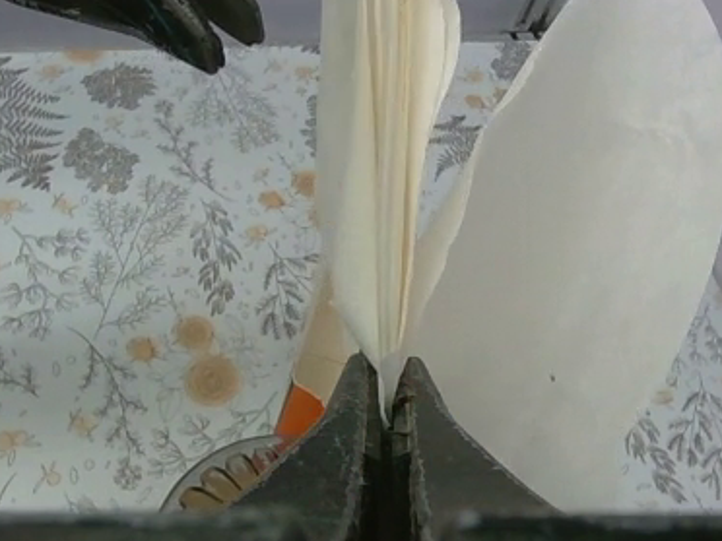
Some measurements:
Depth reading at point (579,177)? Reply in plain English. 0.153 m.
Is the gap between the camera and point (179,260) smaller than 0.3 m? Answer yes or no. No.
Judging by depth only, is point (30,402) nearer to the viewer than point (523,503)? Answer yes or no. No.
